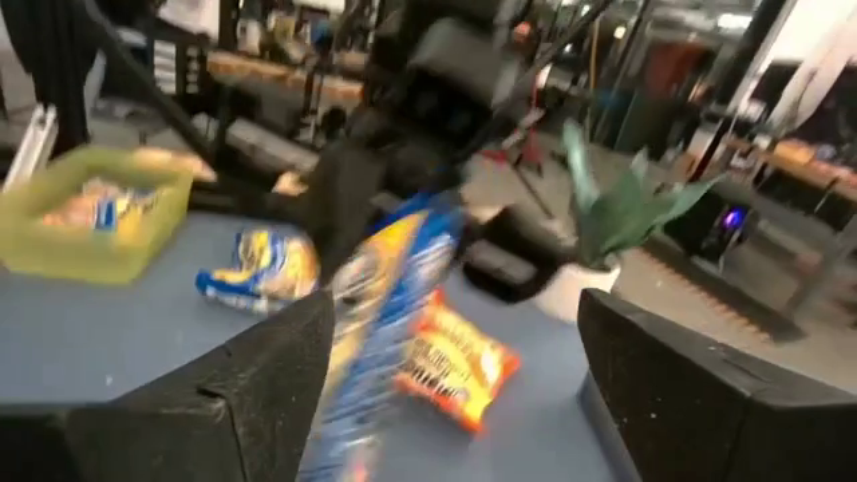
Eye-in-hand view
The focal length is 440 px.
How far must you still advance to be level with the packet located at 390,301?
0.014 m
So is the packet located at 390,301 left of the fingers, or right of them?
[1] right [2] left
[2]
